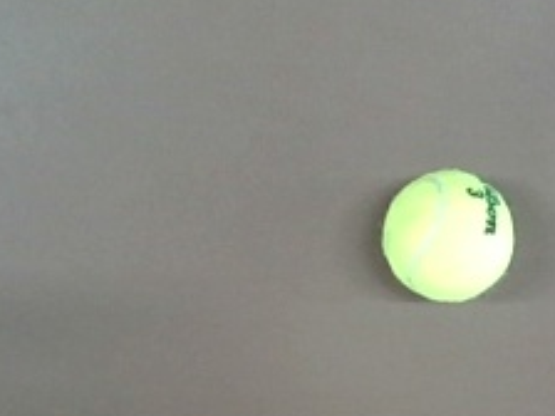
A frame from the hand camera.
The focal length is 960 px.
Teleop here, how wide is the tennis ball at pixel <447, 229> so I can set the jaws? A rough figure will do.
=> 7cm.
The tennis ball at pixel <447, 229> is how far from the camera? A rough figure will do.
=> 48cm.
